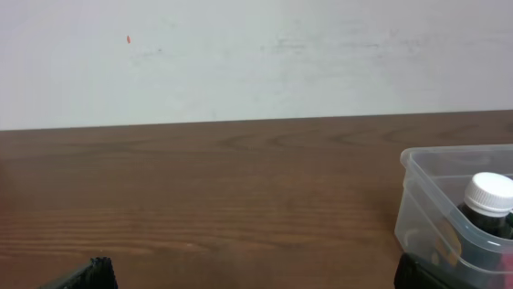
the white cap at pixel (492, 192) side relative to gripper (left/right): right
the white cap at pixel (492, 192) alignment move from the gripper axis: right: 0.173 m, down: 0.036 m
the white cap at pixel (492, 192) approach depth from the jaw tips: 0.107 m
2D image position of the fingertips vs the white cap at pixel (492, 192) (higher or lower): lower
